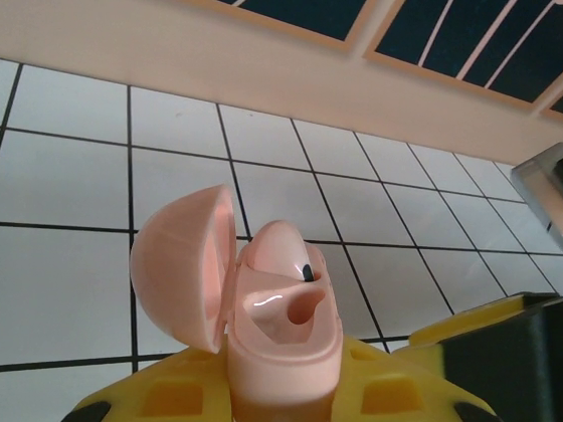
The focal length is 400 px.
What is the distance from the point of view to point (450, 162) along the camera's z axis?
0.625 meters

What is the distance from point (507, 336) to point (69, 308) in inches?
9.41

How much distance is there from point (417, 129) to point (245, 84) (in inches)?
10.80

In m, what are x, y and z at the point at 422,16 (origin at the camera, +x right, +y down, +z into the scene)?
(0.160, -0.220, 0.455)

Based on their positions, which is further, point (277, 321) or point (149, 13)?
point (149, 13)

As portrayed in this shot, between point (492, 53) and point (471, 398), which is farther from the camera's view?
point (492, 53)

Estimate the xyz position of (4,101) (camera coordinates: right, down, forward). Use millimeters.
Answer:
(-241, -95, 336)

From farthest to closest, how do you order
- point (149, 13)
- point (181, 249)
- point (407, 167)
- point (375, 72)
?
point (407, 167) > point (375, 72) > point (149, 13) > point (181, 249)

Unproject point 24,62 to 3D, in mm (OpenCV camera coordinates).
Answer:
(-252, -145, 379)

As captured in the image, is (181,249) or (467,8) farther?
(467,8)

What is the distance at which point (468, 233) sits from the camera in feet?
1.658

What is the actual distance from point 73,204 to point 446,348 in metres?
0.271

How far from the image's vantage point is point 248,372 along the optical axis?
63 millimetres

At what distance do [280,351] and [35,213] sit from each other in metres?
0.280

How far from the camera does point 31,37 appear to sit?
0.365 metres

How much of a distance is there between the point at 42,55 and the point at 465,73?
0.504 metres

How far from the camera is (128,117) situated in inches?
15.29

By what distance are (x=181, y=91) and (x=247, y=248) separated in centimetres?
40.2

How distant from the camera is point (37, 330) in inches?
9.05

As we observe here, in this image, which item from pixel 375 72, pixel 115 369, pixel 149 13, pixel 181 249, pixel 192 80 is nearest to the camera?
pixel 181 249

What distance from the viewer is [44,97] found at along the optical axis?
14.13 inches

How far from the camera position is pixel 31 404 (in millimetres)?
205

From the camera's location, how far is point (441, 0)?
0.445m
